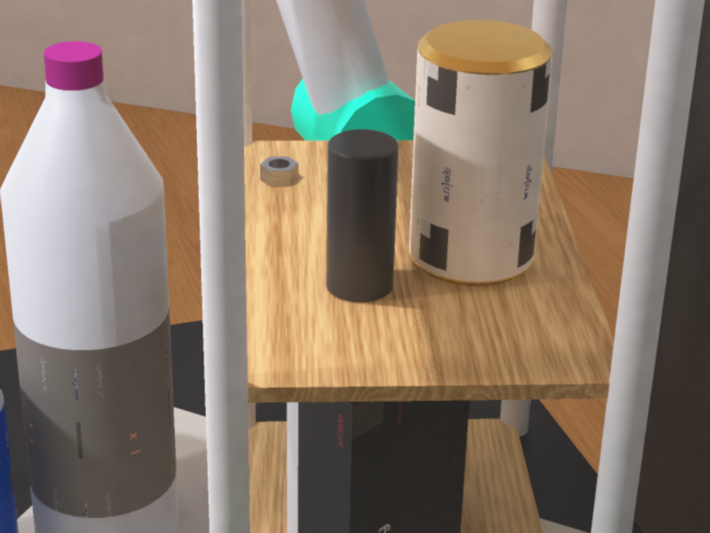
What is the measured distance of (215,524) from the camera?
2.379 ft

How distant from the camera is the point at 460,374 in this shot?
2.331 feet

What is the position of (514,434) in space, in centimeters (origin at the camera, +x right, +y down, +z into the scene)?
(10.7, 11.3, 102.8)

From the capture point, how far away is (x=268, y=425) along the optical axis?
40.60 inches

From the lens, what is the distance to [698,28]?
617 millimetres

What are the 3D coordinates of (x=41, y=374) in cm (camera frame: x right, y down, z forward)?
(-17.4, 6.0, 85.1)

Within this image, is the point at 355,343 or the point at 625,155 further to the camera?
the point at 625,155

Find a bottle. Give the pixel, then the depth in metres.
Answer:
(90, 310), 0.824 metres

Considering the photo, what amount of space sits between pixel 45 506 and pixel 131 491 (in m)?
0.055

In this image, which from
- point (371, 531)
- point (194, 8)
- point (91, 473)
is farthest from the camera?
point (91, 473)

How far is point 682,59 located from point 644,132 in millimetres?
37

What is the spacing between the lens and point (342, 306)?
2.501ft

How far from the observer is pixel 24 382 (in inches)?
34.21

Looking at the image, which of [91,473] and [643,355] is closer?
[643,355]

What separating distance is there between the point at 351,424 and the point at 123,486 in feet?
0.620

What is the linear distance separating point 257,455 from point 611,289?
5.915 feet

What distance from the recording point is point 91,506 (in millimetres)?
887

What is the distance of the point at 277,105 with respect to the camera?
329.9 centimetres

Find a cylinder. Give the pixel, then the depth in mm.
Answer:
(361,214), 741 mm
